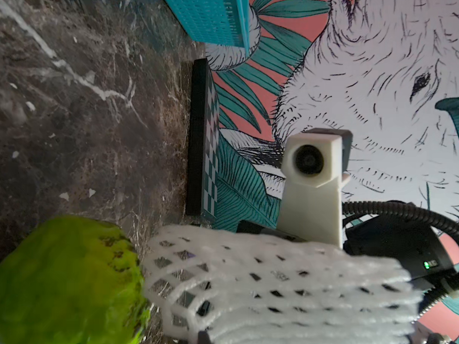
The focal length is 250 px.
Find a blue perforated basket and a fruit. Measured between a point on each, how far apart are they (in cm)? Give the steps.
Blue perforated basket: at (210, 5), depth: about 32.4 cm
Fruit: at (64, 304), depth: about 10.1 cm
Difference across the image: about 28.2 cm
Depth difference = 32.4 - 10.1 = 22.3 cm
Straight-line distance = sqrt(difference across the image^2 + depth difference^2) = sqrt(28.2^2 + 22.3^2) = 36.0 cm
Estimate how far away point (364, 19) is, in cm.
57.3
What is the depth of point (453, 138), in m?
0.55
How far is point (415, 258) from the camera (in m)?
0.20
